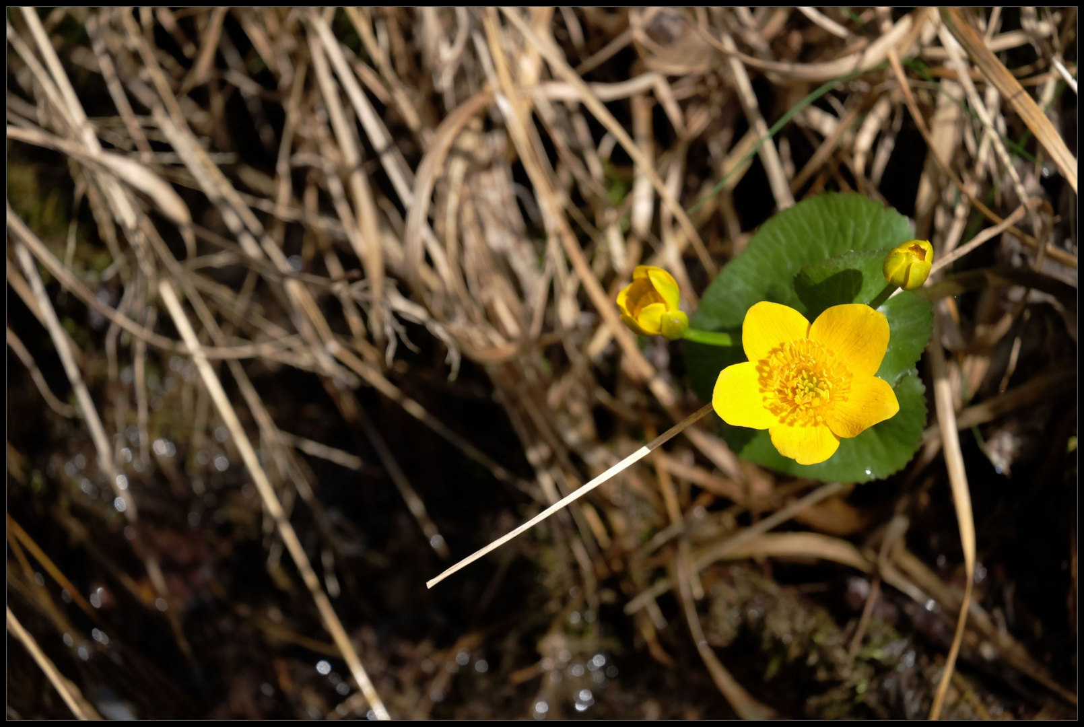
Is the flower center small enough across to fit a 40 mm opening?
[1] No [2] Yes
2

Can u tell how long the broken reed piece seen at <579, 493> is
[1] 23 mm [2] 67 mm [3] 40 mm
2

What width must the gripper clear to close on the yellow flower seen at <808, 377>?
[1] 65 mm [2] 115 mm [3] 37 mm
3

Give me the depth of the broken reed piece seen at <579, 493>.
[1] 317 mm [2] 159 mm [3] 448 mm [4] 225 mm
2

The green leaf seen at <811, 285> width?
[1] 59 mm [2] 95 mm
1

